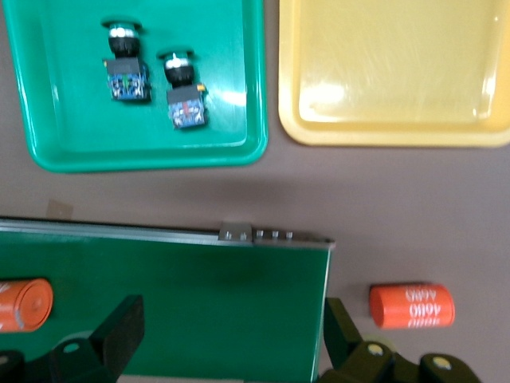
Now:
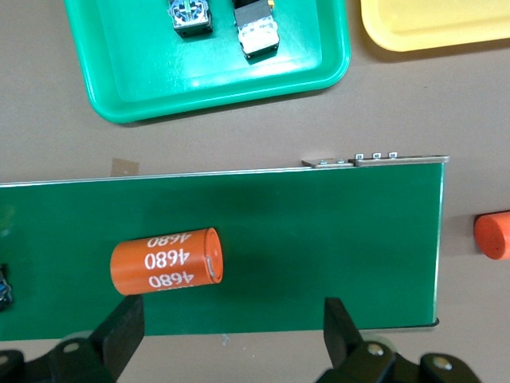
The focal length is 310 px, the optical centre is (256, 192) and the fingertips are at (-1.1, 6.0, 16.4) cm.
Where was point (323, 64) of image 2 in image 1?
[246, 143]
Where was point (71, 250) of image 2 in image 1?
out of view
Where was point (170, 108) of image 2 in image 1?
[103, 167]
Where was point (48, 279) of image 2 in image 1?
out of view
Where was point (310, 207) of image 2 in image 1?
[211, 276]
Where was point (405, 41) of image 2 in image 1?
[314, 137]
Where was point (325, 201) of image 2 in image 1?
[225, 272]
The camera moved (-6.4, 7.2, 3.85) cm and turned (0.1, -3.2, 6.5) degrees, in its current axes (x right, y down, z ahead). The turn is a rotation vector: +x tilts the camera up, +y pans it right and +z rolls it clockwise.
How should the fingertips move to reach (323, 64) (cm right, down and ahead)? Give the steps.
Same point in image 1: (246, 143)
Lens distortion: small
Without the rotation = (246, 143) rotated by (-0.1, 3.2, -6.5) degrees = (258, 144)
Disparity in y = 144 - 64 = 80 px
Pixels from centre = 144 - 192 = -48 px
Depth = (focal length * move down - pixels from centre * move ahead) / disparity = (310 * 7.2 - (-48) * 3.85) / 80 = (2232 - (-184.8)) / 80 = 2416.8 / 80 = 30.2 cm
Right of the camera = (x - centre x) * depth / focal length = (323 - 256) * 30.2 / 310 = 6.5 cm
Down from the camera = (y - centre y) * depth / focal length = (64 - 192) * 30.2 / 310 = -12.5 cm
From the fingertips = (right, down, depth) - fingertips = (6.5, -12.5, 30.2) - (-1.1, 6.0, 16.4) = (7.6, -18.5, 13.8) cm
Would the fingertips close on that exact spot? no
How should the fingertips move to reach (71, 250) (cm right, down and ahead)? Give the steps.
Same point in image 1: out of view, so can't triangulate
Depth by eye ≈ 27.3 cm
Right of the camera ≈ -16.6 cm
Down from the camera ≈ 5.1 cm
From the fingertips = (right, down, depth) - fingertips = (-16.6, 5.1, 27.3) - (-1.1, 6.0, 16.4) = (-15.5, -0.9, 10.9) cm
Would the fingertips close on that exact spot? no
